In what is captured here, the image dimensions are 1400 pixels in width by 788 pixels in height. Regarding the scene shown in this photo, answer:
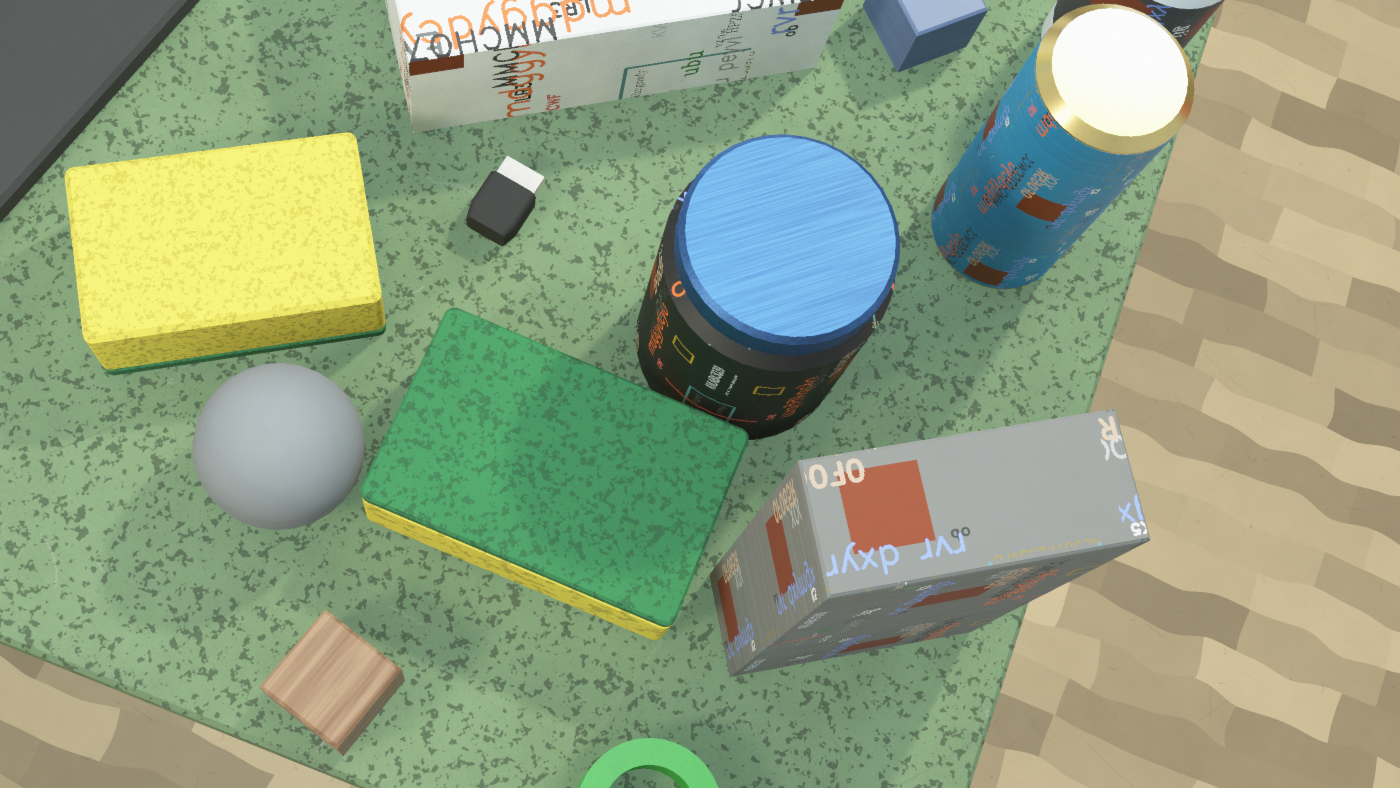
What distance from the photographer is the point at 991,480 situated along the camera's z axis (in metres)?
0.448

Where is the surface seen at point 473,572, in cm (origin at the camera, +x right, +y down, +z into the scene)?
(-8.1, 6.3, 59.3)

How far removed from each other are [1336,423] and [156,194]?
118.7cm

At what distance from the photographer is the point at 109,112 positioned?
2.046ft

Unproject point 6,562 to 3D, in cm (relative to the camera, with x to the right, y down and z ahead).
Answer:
(-23.8, 5.8, 57.3)

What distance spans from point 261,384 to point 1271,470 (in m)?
1.124

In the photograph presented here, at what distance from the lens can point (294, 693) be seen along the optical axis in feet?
1.777

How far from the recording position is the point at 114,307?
0.563 metres

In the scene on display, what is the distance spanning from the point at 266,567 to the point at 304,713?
6.5 cm

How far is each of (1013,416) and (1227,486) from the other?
0.889m

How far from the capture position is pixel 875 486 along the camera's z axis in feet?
1.455

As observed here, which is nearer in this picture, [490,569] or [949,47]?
[490,569]

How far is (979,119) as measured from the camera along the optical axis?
672 millimetres

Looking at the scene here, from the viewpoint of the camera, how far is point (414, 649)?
1.912 ft

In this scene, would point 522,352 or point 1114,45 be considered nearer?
point 1114,45

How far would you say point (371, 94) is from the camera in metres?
0.640

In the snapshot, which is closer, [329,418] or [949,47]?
[329,418]
